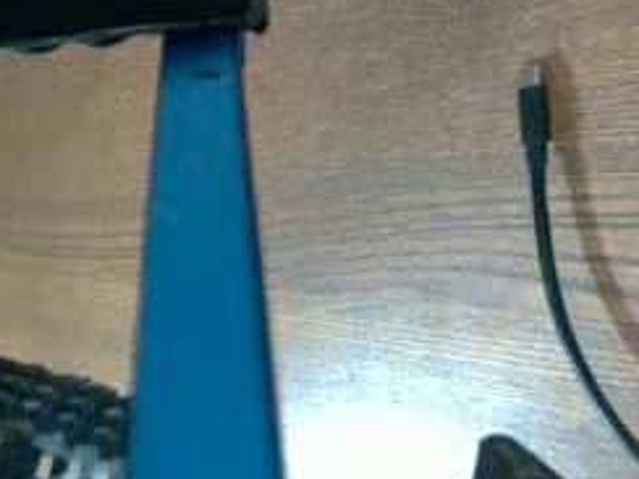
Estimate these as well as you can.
Of the surface at (255, 153) and the surface at (493, 236), the more remote from the camera is the surface at (255, 153).
Out of the surface at (297, 464) and the surface at (627, 435), closest to the camera is the surface at (627, 435).
Comparing the surface at (106, 221) with the surface at (218, 349), the nearer to the camera is the surface at (218, 349).
The picture puts the surface at (328, 475) at a depth of 0.373 metres.
Taking depth into account, the surface at (106, 221) and the surface at (328, 475) are 0.193 metres apart.
